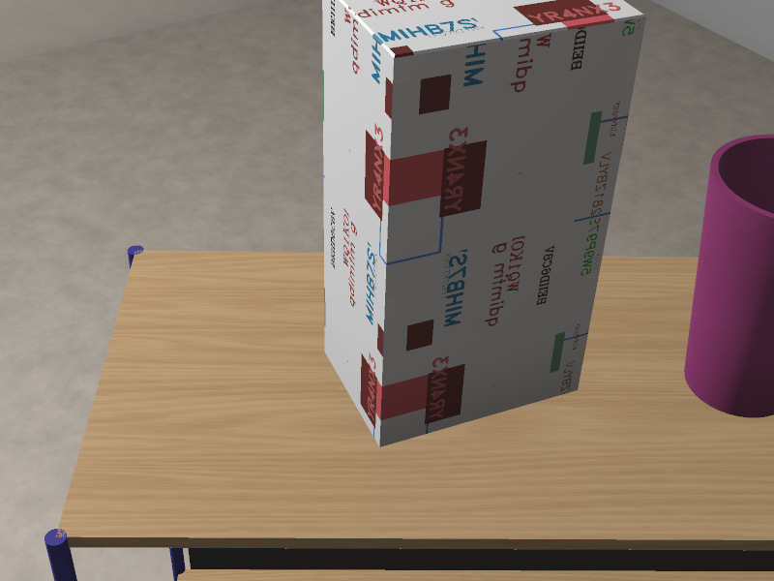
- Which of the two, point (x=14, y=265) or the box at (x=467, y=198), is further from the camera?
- I'd go with point (x=14, y=265).
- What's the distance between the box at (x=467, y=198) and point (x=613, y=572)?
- 42.2 cm or so.
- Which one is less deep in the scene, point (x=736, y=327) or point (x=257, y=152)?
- Point (x=736, y=327), by the look of it.
